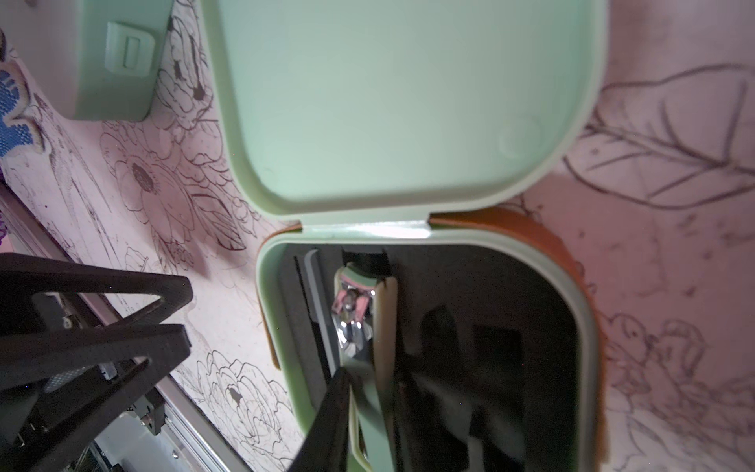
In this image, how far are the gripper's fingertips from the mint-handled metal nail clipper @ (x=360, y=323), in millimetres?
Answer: 28 millimetres
